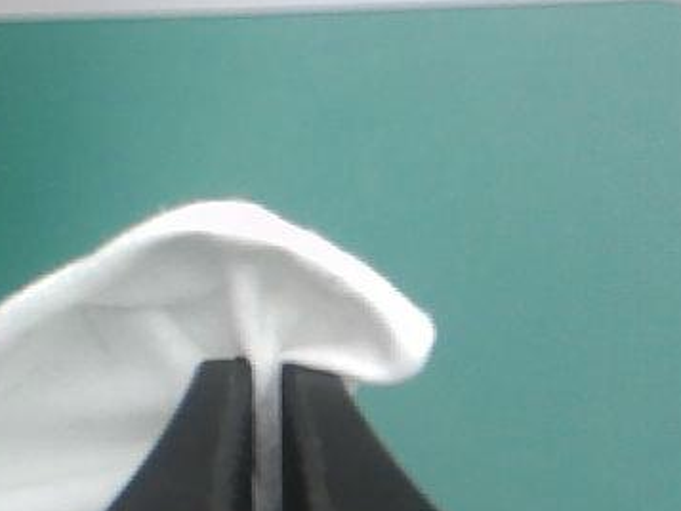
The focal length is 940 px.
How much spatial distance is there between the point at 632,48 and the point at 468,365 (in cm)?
25.6

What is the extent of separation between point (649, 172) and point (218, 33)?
28.6cm

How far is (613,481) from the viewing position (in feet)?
1.62

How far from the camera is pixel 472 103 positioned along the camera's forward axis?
60.4 centimetres

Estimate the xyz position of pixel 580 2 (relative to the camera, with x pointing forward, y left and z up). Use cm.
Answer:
(65.1, -16.3, 17.2)

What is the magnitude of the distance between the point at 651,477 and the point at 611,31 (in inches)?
11.65

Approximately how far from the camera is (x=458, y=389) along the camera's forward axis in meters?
0.51

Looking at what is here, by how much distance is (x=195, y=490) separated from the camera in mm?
87

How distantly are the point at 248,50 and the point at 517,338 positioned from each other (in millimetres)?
254

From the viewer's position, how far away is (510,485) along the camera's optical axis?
1.610 ft

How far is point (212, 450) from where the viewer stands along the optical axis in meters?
0.10

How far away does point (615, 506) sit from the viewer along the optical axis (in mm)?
489

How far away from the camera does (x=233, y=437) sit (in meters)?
0.10

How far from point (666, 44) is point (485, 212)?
185 millimetres

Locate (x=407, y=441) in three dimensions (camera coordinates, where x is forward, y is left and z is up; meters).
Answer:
(0.498, -0.033, -0.094)

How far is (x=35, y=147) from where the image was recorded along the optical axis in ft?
1.88

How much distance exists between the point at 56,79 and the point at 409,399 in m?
0.31

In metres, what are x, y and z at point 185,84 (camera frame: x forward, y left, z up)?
(0.601, 0.100, 0.111)
